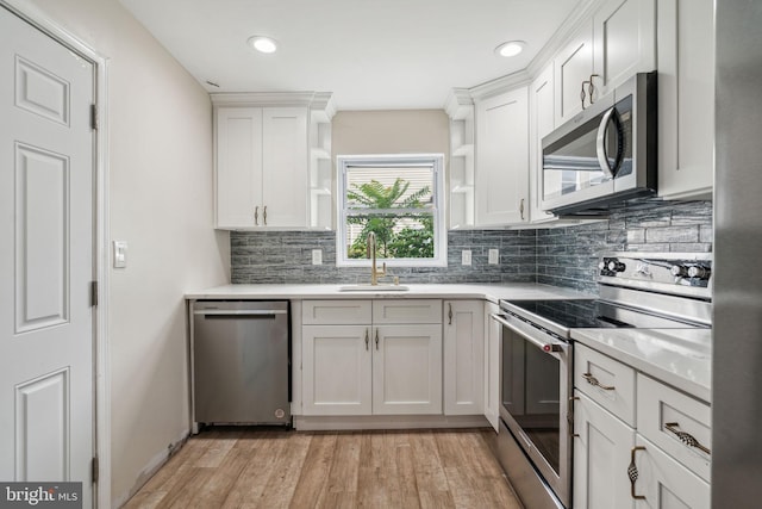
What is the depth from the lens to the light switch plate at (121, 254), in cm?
169.2
